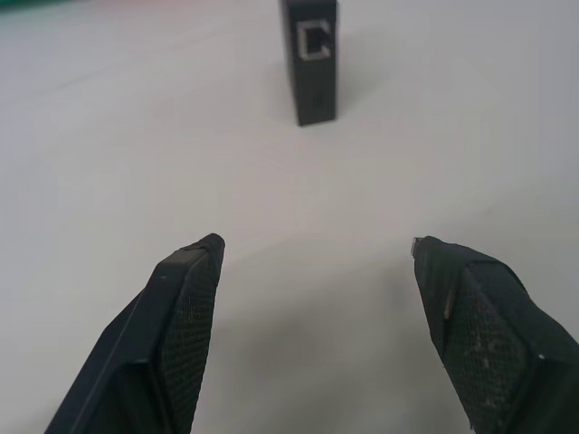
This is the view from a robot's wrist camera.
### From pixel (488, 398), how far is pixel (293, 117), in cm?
A string stretched from pixel (488, 398) to pixel (293, 117) would measure 15.5 cm.

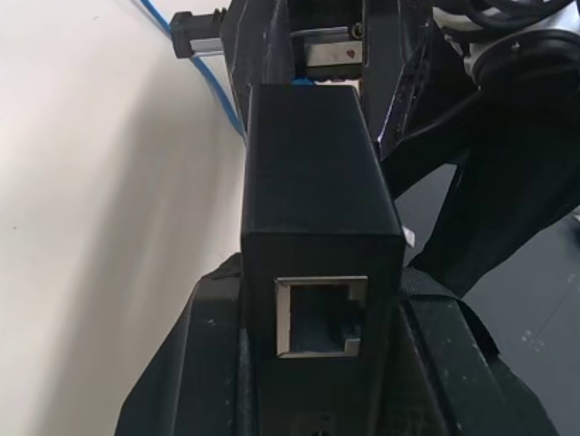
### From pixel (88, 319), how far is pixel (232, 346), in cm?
A string stretched from pixel (88, 319) to pixel (232, 346) would measure 16.7 cm.

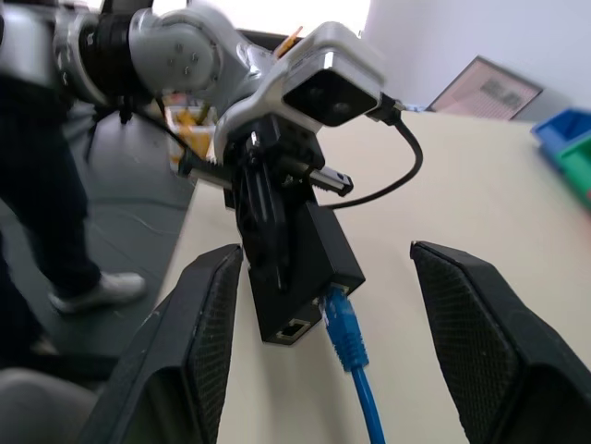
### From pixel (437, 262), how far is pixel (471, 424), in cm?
A string stretched from pixel (437, 262) to pixel (471, 424) would measure 3.4 cm.

